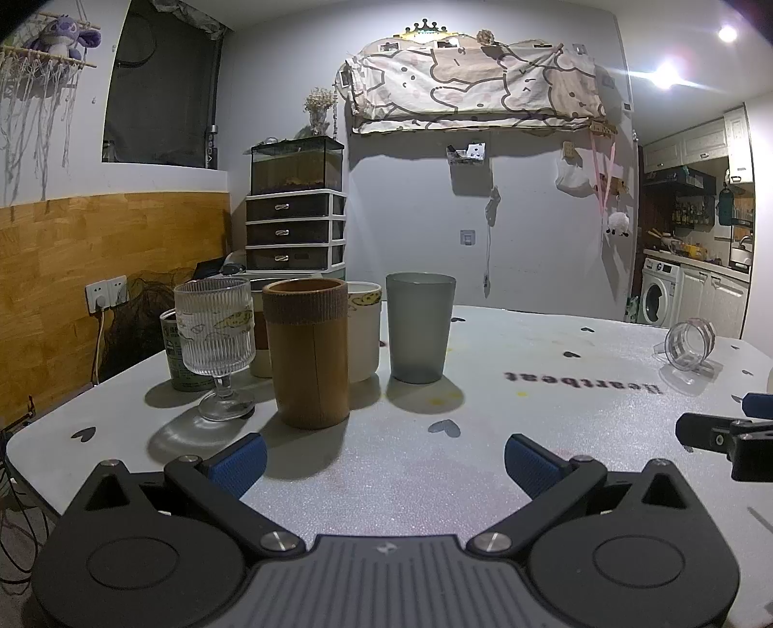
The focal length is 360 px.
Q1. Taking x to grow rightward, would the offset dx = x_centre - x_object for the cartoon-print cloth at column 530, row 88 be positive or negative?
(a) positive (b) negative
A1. b

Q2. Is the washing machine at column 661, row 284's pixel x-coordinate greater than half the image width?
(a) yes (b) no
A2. a

